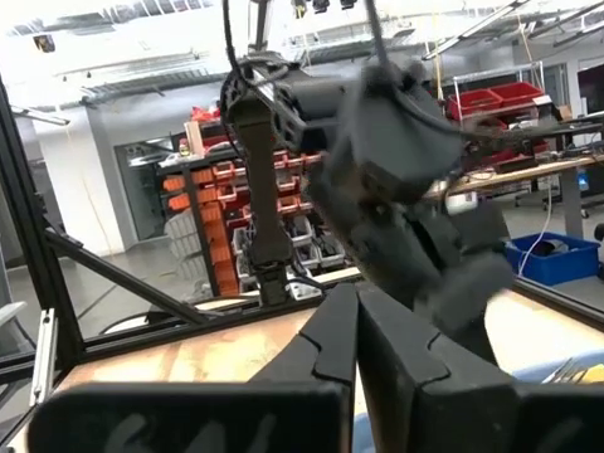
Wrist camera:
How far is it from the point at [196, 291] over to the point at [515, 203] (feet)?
~10.1 feet
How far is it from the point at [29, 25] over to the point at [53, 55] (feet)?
~1.6 feet
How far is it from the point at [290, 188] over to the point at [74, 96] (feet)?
~11.6 feet
